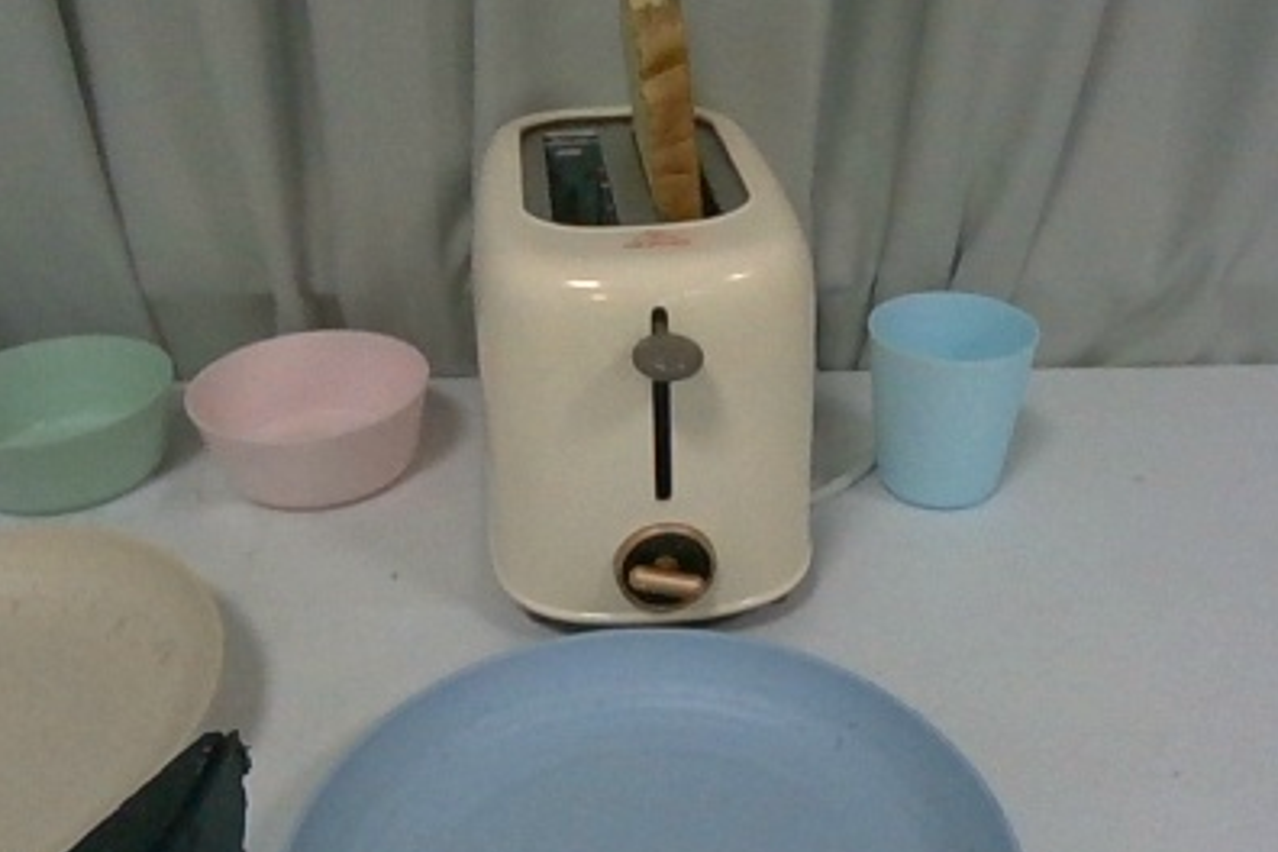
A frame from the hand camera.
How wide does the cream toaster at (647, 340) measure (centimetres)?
It measures about 12.2 cm.
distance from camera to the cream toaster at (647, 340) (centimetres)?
I'd estimate 44.2 cm.
